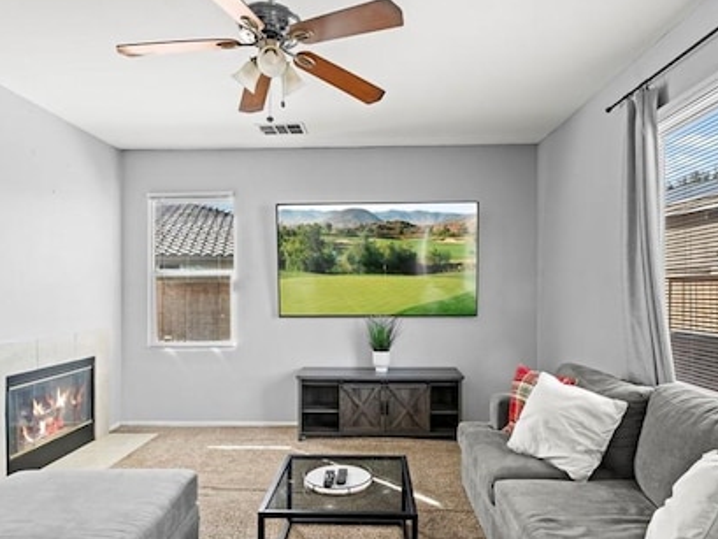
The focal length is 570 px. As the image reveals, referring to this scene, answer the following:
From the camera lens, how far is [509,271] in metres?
5.29

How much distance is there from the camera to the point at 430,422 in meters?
4.83

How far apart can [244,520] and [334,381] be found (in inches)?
74.3

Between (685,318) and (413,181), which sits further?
(413,181)

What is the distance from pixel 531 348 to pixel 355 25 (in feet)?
12.5

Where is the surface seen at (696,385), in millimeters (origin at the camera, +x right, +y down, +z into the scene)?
(1717, 593, 2865)

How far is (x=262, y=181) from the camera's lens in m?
5.39

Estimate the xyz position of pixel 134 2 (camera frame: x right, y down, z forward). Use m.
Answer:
(-1.02, -1.20, 2.68)

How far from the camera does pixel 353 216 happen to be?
5.32 metres

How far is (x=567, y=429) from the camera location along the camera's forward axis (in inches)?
104

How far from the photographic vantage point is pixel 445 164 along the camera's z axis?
210 inches

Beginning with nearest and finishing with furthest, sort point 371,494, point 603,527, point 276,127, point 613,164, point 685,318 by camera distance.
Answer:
point 603,527 → point 371,494 → point 685,318 → point 613,164 → point 276,127

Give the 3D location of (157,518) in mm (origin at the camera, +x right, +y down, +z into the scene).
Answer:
(-718, 887, 1974)

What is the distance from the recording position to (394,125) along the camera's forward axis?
15.4 ft

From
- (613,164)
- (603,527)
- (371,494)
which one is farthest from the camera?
(613,164)

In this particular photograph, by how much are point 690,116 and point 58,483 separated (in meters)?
3.36

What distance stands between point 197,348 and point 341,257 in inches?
63.2

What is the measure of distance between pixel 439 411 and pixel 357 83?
3.09m

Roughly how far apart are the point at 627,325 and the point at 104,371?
4.17 m

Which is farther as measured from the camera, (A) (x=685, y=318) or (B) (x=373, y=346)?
(B) (x=373, y=346)

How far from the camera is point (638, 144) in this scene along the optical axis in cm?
314

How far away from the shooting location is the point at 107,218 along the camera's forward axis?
513 cm

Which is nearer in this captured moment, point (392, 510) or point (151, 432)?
point (392, 510)
